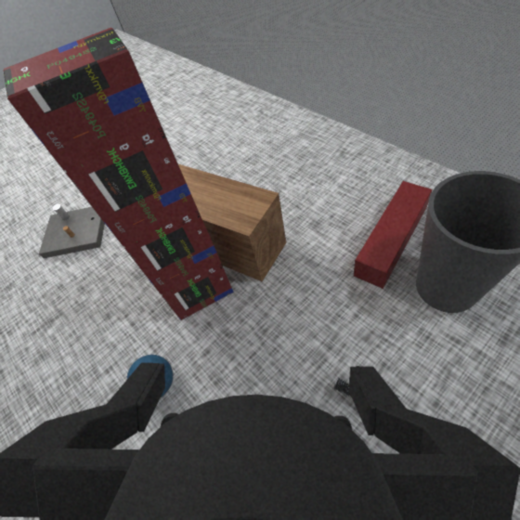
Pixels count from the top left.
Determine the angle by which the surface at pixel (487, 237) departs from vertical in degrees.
6 deg

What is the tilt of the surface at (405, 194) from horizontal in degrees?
0 deg

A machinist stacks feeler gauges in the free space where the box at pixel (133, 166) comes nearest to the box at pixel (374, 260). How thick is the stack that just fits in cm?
11.0 cm

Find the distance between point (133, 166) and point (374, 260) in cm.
20.1 cm

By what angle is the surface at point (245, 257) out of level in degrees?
90 deg

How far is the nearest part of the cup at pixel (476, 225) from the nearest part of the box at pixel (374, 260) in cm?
1.7 cm

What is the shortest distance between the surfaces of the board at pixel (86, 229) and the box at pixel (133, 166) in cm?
11.4 cm

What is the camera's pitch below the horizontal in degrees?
54 deg

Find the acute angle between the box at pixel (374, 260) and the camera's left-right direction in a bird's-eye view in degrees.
56 deg

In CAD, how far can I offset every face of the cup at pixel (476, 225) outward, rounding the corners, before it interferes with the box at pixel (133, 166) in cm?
15.1 cm

